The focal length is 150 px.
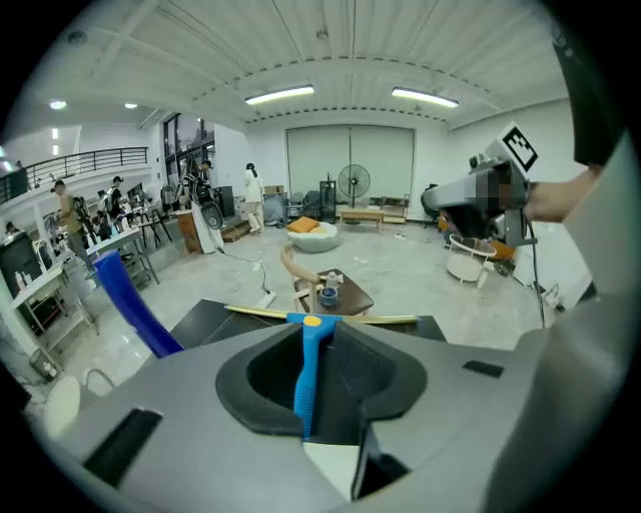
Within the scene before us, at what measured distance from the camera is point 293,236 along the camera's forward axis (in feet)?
7.515

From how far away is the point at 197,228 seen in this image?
2.150 m

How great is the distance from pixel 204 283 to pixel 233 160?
4.078m

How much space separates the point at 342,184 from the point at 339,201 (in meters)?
0.554

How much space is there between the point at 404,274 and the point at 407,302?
50.6 cm

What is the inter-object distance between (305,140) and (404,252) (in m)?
3.773

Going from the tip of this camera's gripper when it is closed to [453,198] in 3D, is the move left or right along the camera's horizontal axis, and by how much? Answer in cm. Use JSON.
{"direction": "right", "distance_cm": 16.8}

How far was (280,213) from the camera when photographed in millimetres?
3823

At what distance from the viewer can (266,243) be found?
8.653ft

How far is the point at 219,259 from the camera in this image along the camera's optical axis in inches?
84.43

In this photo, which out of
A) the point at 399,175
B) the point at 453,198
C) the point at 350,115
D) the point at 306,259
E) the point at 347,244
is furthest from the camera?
the point at 399,175

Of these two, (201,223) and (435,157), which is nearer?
(201,223)

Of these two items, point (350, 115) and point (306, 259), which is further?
point (350, 115)

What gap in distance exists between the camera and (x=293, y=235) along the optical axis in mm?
2296

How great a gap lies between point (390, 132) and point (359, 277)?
411.9 centimetres

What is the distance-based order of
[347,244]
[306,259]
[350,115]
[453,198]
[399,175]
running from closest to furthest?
[453,198]
[306,259]
[347,244]
[350,115]
[399,175]

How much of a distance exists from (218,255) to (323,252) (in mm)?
1715

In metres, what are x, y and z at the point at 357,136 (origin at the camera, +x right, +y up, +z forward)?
(1.013, 3.075, 3.407)

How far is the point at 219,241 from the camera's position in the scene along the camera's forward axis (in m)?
2.499

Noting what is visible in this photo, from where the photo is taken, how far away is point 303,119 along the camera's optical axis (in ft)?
10.718

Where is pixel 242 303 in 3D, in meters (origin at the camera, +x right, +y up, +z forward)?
(-0.734, -0.496, 1.327)

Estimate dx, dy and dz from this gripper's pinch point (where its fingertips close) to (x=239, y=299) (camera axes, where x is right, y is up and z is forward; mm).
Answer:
(-801, -422, 1270)

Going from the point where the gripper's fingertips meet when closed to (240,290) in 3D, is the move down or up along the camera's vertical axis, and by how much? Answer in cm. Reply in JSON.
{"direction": "down", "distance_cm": 36.1}

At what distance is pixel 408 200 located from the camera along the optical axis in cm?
381.2

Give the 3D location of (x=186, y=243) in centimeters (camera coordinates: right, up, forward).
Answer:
(-244.0, 14.3, 226.8)

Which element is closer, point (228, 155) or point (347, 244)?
point (347, 244)

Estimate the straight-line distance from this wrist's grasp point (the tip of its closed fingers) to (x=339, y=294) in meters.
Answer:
0.753
